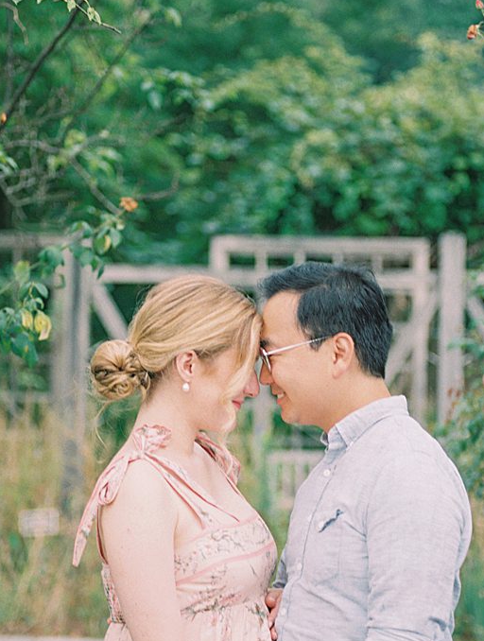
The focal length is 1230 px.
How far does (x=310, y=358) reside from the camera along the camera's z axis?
2.01 metres

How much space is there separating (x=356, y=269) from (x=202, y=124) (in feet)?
31.0

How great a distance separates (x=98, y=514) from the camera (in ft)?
6.44

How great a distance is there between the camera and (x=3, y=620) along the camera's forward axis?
6662 millimetres

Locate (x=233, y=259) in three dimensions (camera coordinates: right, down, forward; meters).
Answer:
(-0.06, -0.44, 8.89)

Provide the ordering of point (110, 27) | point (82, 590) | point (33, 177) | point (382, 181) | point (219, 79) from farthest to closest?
point (219, 79) → point (382, 181) → point (82, 590) → point (33, 177) → point (110, 27)

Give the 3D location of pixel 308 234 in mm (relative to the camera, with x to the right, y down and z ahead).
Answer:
(463, -593, 8538)

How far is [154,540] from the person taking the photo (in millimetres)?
1865

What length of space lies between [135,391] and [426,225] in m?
6.53

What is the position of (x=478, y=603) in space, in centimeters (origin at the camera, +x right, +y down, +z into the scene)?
(128, 153, 654)

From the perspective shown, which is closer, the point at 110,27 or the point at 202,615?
the point at 202,615

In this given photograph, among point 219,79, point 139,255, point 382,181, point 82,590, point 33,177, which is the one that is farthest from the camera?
point 219,79

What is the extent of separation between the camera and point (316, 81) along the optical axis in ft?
33.1

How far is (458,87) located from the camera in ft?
36.3

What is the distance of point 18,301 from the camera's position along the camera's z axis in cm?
285

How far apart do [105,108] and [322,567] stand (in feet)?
30.4

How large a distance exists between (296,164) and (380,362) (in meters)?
6.52

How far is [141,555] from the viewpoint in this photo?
1859 millimetres

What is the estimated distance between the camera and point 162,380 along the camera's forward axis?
207cm

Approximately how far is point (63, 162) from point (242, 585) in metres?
2.16

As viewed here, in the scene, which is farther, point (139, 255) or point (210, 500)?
point (139, 255)

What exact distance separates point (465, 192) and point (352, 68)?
15.8ft

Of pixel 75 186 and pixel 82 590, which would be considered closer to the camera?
pixel 82 590
